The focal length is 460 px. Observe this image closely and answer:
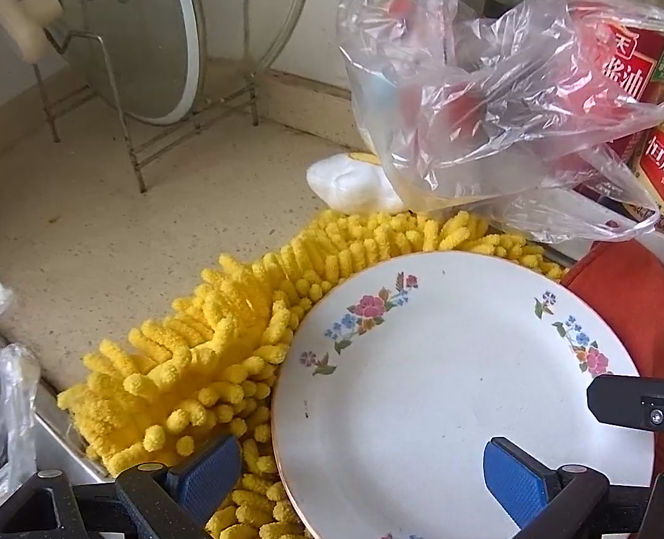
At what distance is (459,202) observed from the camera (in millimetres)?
202

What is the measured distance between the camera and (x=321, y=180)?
0.263 m

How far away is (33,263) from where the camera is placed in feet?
0.881

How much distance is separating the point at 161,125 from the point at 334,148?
0.496 ft

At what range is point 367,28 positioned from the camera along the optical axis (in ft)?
0.591

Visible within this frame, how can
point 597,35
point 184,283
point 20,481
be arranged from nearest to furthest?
point 20,481
point 597,35
point 184,283

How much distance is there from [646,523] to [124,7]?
15.27 inches

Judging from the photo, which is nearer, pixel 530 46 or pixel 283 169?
pixel 530 46

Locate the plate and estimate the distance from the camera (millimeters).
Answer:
(453,408), 190 millimeters

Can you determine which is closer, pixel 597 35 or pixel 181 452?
pixel 181 452

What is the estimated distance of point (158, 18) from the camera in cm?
26.0

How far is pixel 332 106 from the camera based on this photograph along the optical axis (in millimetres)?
344

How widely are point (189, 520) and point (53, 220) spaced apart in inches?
11.85

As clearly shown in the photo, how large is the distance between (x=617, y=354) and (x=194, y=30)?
278 mm

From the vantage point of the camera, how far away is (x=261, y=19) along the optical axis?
304mm

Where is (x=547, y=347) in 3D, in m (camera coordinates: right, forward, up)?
(0.106, 0.208, -0.036)

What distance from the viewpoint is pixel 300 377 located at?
0.191m

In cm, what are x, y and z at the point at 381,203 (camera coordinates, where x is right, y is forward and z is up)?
(2.7, 25.7, 3.7)
